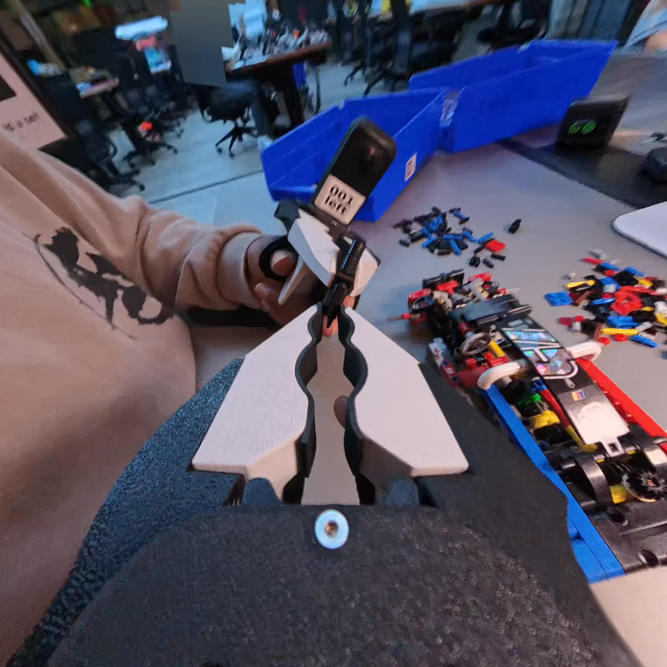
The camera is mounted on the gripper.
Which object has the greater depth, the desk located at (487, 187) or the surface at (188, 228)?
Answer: My answer is the desk located at (487, 187).
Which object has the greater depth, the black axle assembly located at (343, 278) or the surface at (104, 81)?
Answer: My answer is the surface at (104, 81).
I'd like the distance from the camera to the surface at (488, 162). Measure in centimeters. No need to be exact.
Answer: Looks like 50 centimeters.
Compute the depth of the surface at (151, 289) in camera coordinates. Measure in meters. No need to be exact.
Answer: Approximately 0.35 meters.
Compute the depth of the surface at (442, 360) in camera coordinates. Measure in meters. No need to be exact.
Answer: Looks like 0.24 meters.
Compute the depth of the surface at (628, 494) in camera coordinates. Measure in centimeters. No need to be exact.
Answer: 14 centimeters or so.
